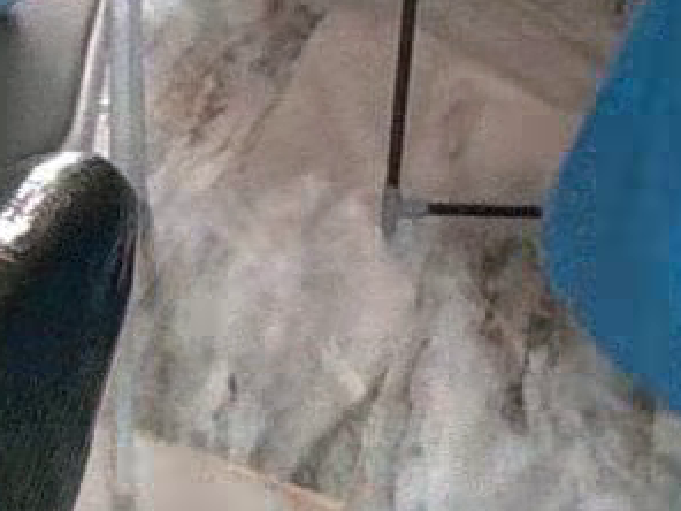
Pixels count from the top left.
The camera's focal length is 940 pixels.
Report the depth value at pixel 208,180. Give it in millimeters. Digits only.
1248
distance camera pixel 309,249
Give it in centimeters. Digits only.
118.3
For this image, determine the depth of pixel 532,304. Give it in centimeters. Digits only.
116.1
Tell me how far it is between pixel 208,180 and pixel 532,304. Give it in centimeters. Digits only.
45.0
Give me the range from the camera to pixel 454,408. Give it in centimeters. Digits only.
104.6
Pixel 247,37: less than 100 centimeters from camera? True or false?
False.
